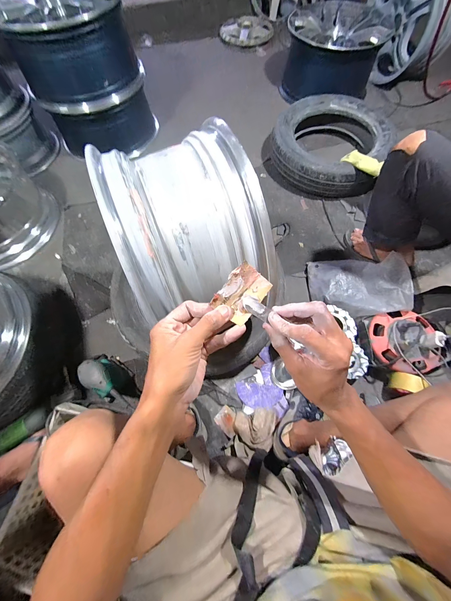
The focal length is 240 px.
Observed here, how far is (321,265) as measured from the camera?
0.871 m

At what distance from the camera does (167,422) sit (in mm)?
239

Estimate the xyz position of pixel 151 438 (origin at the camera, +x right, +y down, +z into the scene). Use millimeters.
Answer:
(-73, 138, 235)

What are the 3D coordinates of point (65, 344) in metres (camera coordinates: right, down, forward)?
(-0.524, 0.144, 0.774)

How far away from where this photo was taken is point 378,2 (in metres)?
1.180

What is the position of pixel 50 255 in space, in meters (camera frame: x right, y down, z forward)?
(-0.722, -0.186, 0.970)

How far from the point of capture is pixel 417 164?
0.540 meters

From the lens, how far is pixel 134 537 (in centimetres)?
24.7

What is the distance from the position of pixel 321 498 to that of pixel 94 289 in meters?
0.907

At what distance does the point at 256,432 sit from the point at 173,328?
1.704 feet

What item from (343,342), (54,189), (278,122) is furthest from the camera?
(54,189)

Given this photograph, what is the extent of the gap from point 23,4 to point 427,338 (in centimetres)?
175.6

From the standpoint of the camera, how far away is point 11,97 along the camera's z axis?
1.013 metres

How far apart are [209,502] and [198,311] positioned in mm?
310

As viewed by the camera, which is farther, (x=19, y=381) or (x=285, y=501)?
(x=19, y=381)

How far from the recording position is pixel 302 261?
94.6 cm

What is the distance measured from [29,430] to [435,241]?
144.3cm

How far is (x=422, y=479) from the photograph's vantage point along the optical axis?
28.1 centimetres

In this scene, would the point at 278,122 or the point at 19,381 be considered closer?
the point at 19,381

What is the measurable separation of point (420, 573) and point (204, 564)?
251 millimetres

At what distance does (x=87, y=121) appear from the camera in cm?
112.7

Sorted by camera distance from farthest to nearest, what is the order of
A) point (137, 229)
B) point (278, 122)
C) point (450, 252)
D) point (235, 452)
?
point (278, 122), point (450, 252), point (235, 452), point (137, 229)

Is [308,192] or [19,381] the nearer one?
[19,381]
